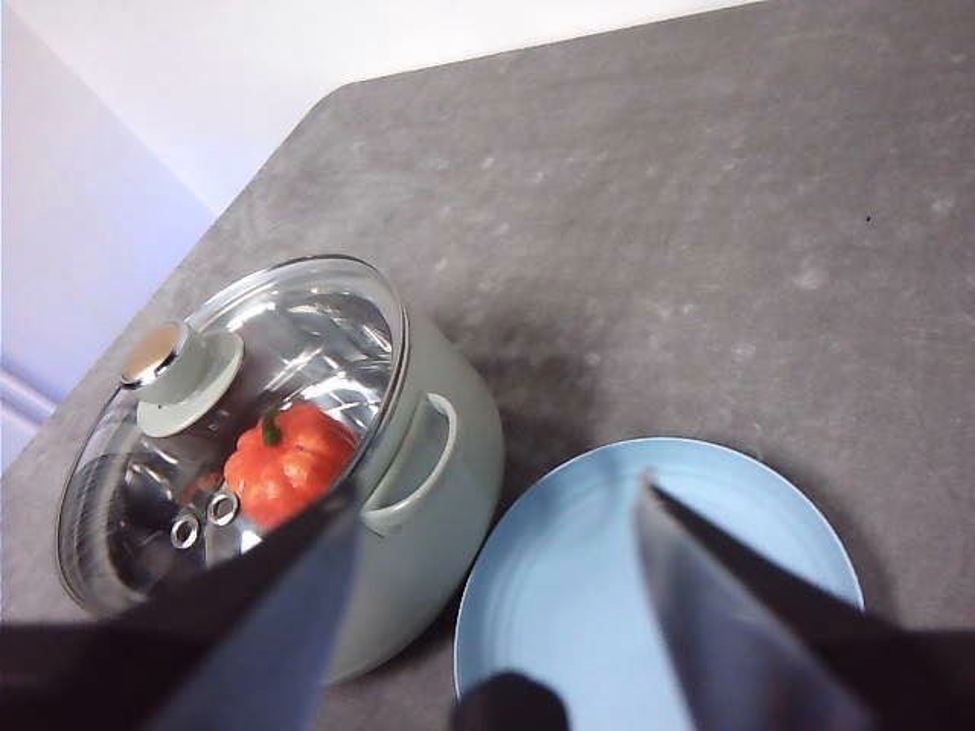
In this picture, the pumpkin is left of the gripper or right? Tell me briefly.
Answer:
Going by the photo, left.
Determine the axial distance between the fingertips and the pumpkin. I need it in mm. Tell me briefly.
Answer:
238 mm or so.
